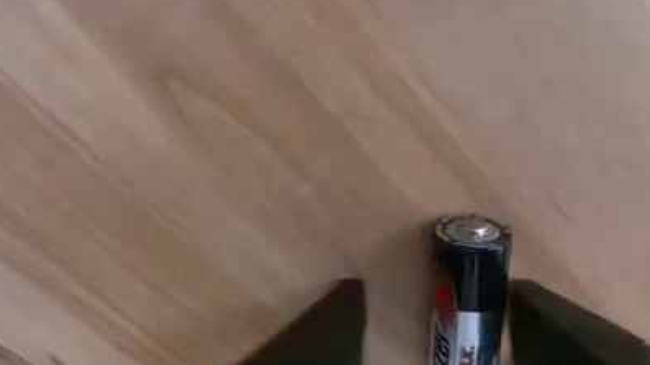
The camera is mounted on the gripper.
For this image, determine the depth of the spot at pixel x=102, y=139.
100 mm
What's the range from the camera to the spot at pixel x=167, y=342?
116 mm
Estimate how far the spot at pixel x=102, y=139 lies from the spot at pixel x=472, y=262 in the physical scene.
69 mm
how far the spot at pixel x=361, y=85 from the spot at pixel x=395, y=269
37 mm
